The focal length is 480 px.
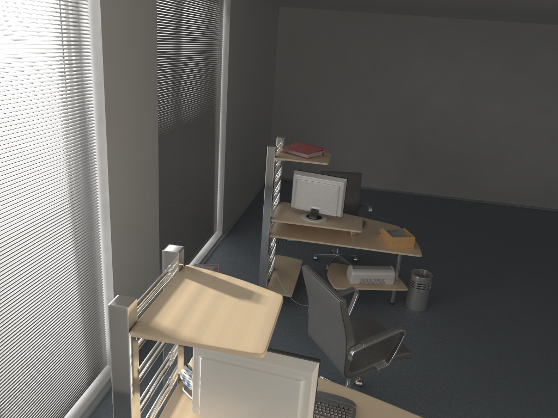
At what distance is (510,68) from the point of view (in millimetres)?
7853

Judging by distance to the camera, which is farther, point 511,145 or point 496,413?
point 511,145

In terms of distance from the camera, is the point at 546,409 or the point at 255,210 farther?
the point at 255,210

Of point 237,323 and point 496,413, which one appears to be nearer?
point 237,323

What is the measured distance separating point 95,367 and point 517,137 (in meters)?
7.51

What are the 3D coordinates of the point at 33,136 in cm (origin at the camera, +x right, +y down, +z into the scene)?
(-124, -37, 244)

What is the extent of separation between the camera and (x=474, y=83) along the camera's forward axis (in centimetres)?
801

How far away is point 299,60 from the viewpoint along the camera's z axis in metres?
8.37

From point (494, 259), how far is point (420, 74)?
3.50 meters

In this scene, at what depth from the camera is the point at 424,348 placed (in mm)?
4234

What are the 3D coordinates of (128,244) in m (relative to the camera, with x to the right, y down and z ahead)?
(-1.10, 0.26, 3.54)

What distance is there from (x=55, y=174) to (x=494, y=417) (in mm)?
3359

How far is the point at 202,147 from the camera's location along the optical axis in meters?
5.21

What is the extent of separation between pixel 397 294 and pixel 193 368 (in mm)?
3566

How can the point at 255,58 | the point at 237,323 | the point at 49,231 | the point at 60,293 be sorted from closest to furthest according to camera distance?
the point at 237,323
the point at 49,231
the point at 60,293
the point at 255,58

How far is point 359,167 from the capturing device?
8.78m

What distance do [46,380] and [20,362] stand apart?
1.03 feet

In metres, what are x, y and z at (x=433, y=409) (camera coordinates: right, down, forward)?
(1.12, 1.46, 3.51)

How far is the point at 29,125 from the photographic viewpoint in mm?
2396

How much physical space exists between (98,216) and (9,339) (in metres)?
0.98

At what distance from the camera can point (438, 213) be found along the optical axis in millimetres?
7805

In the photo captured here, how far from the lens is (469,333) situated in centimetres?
451

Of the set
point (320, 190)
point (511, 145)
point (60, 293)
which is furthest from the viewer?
point (511, 145)
